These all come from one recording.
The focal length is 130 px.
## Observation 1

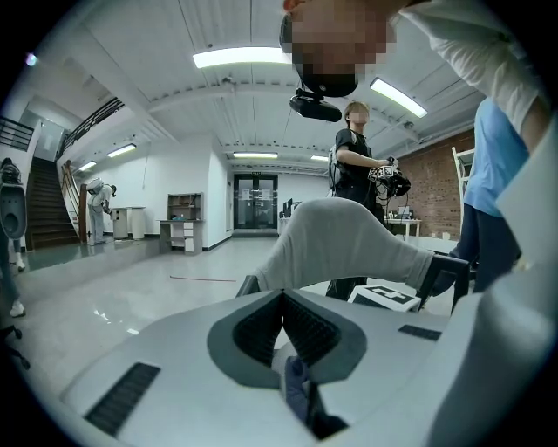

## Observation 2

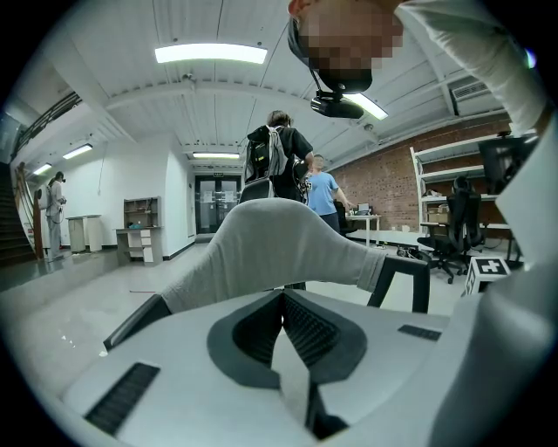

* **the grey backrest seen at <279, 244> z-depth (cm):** 38
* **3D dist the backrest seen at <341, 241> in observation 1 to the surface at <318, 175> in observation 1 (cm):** 487
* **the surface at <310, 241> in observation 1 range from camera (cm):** 38
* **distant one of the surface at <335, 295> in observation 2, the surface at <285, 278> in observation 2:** surface at <335, 295> in observation 2
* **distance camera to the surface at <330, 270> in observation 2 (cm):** 36
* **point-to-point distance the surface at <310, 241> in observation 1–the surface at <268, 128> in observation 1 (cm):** 327
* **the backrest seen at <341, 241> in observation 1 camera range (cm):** 39
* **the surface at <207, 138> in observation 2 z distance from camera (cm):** 271
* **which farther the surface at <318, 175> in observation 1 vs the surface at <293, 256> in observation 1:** surface at <318, 175> in observation 1
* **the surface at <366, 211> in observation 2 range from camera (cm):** 298
